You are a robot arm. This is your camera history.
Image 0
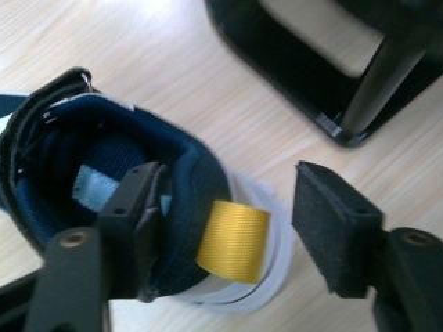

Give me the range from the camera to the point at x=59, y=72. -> Its depth is about 23.8 cm.
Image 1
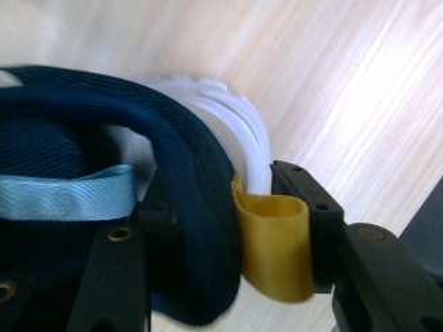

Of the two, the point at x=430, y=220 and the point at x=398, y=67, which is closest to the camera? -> The closer one is the point at x=398, y=67.
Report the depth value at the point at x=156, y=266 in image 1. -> Somewhere near 7.7 cm.
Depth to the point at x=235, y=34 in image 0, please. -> I'd estimate 22.1 cm.
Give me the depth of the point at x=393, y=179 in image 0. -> 18.7 cm.
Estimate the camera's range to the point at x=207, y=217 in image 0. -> The depth is 9.3 cm.
